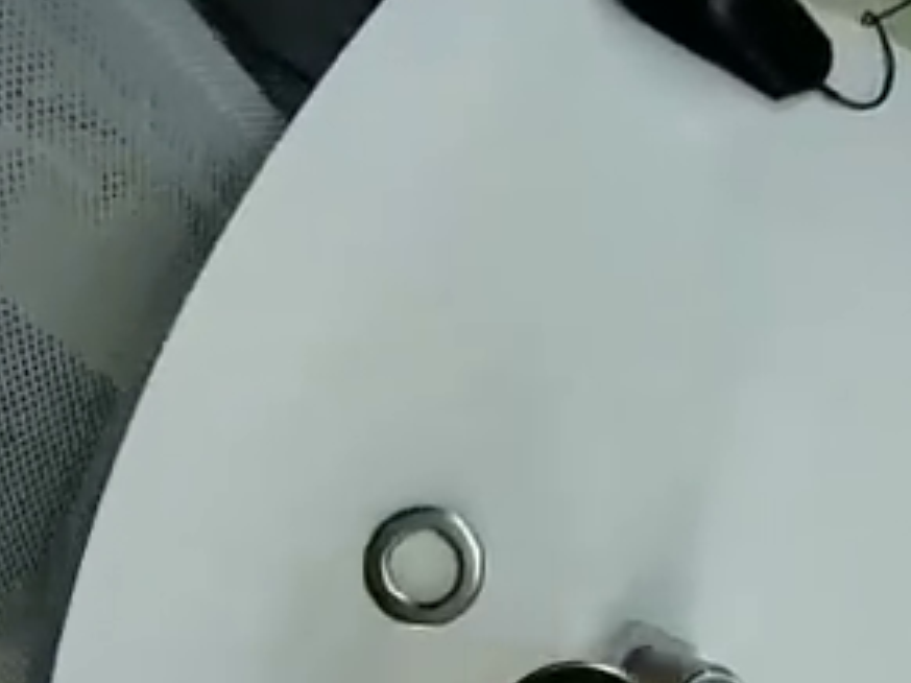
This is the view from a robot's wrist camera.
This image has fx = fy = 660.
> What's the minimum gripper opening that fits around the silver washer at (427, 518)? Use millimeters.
37 millimeters.
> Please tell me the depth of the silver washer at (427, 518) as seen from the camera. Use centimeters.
20.0 centimeters.
